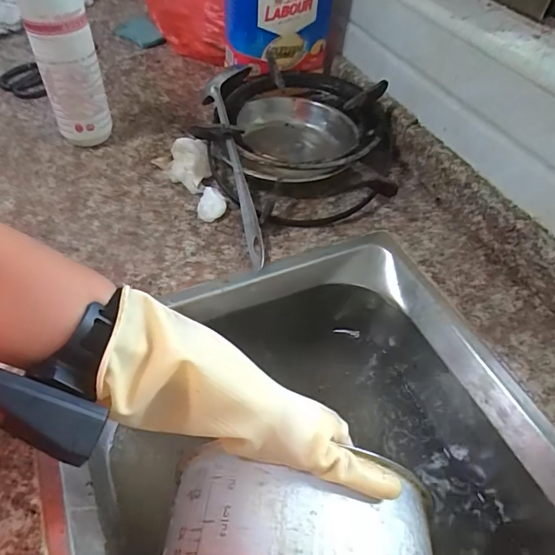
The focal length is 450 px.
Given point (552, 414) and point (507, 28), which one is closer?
point (552, 414)

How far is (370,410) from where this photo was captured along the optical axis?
50.7 cm

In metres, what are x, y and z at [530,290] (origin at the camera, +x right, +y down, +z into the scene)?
(0.262, 0.013, 0.484)

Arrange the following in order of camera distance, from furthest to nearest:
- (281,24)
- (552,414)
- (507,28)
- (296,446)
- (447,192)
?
(281,24), (447,192), (507,28), (552,414), (296,446)

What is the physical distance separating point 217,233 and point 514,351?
0.324m

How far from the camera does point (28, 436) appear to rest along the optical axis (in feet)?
0.816

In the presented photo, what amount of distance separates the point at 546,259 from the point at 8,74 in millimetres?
829

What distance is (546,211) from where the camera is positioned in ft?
1.563

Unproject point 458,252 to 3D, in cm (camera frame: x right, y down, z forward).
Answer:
(20.2, -2.9, 51.8)

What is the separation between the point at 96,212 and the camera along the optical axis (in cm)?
52.2

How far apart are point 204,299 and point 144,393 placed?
0.620 feet

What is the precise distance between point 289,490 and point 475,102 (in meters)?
0.440

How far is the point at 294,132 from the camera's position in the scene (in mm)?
662

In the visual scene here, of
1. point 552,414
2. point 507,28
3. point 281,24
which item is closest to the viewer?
point 552,414

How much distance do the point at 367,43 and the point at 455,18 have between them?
166 millimetres

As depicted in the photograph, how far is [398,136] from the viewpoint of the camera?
597 millimetres

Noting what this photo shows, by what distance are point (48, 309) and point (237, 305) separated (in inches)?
9.35

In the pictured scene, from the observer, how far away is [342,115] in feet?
2.034

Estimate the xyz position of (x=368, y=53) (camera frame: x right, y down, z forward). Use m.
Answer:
(0.129, -0.322, 0.646)

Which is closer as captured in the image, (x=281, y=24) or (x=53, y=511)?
(x=53, y=511)

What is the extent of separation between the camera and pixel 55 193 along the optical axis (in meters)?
0.538

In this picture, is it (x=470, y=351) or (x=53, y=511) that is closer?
(x=53, y=511)

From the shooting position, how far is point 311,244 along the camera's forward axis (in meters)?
0.508
